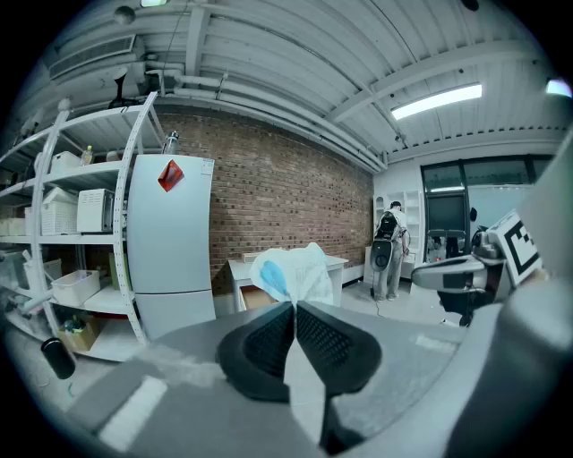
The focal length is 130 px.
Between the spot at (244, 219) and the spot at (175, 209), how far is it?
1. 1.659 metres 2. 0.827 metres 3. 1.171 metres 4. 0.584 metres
2

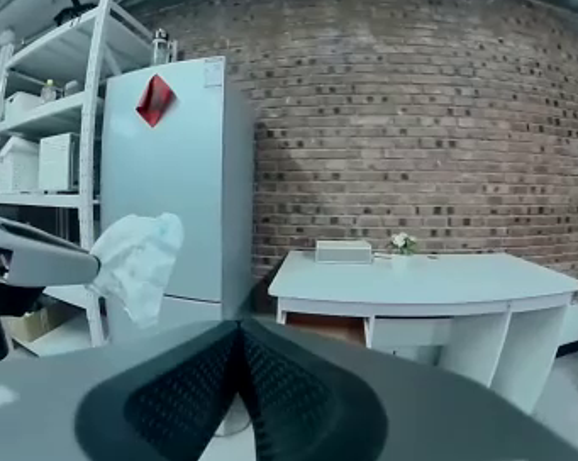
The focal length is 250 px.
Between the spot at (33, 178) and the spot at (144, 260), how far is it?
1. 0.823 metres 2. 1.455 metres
2

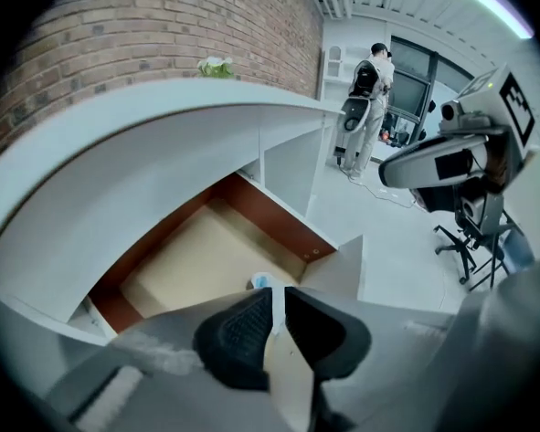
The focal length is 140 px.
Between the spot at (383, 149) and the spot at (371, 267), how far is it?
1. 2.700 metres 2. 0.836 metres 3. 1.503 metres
1

